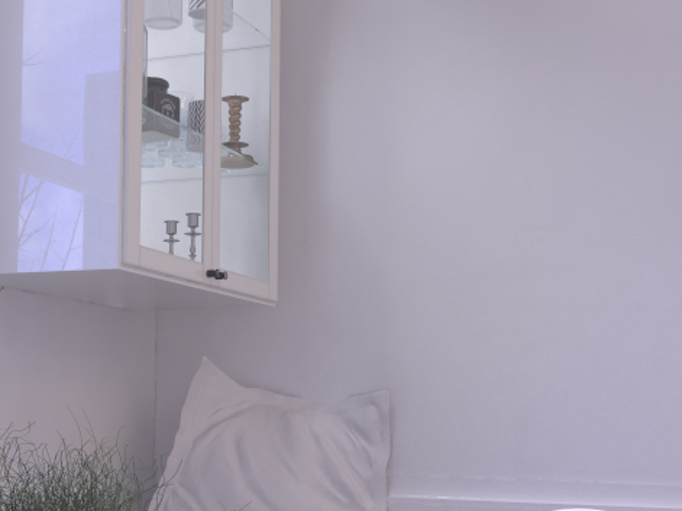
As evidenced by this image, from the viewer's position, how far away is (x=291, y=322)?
3268 millimetres

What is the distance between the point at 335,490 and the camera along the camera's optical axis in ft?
10.1

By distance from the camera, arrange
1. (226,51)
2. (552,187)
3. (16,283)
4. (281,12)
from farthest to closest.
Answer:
1. (281,12)
2. (552,187)
3. (226,51)
4. (16,283)

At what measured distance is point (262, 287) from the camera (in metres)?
3.06

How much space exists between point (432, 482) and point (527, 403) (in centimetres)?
30

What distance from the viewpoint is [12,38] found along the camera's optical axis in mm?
2519

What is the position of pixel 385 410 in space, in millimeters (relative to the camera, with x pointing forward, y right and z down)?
(3140, 108, 377)

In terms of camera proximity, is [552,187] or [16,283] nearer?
[16,283]

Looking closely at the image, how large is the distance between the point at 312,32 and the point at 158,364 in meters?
0.95

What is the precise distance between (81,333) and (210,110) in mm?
633

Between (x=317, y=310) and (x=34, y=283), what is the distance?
0.85 metres

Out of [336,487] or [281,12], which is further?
[281,12]

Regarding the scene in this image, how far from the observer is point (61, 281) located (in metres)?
2.60

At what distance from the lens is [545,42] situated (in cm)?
316

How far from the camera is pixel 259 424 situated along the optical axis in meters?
3.14

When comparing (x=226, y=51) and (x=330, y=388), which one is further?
(x=330, y=388)

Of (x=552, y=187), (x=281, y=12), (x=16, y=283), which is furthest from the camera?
(x=281, y=12)

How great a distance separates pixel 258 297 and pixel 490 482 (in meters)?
0.70

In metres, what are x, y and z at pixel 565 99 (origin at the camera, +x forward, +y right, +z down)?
(3.13, 0.52, -0.36)

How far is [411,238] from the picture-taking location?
3200 mm

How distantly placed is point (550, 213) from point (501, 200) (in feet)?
0.39

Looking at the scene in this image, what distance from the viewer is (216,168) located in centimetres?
282

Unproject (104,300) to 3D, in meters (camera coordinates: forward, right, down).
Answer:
(3.00, -0.56, 0.11)
